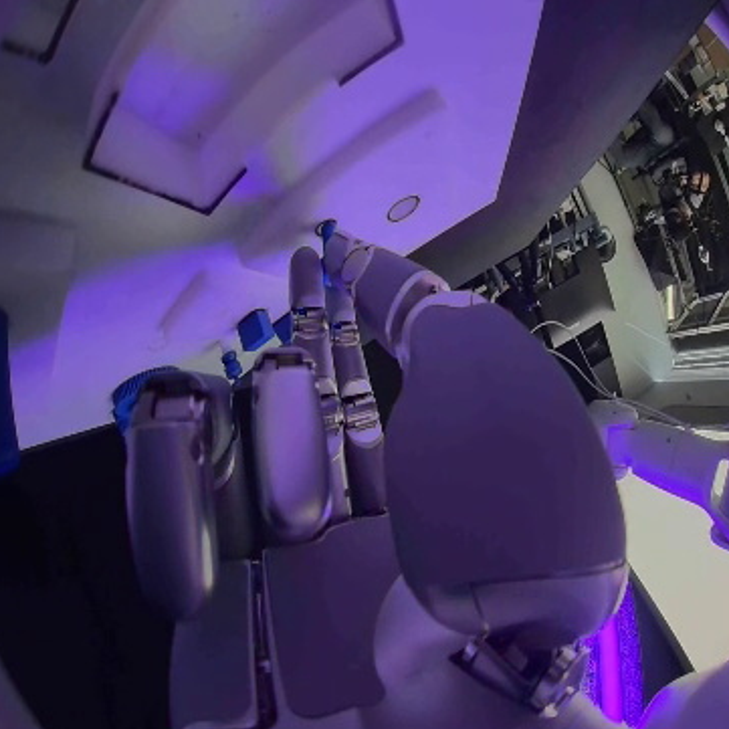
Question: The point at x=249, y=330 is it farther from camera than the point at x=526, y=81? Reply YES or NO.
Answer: YES

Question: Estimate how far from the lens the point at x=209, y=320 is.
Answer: approx. 15.8 centimetres

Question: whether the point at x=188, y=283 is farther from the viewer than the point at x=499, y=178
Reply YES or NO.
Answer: NO

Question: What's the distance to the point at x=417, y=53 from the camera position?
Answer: approx. 6.5 centimetres

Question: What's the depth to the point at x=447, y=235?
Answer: approx. 25.1 centimetres

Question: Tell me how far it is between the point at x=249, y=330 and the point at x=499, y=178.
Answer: approx. 21.1 centimetres

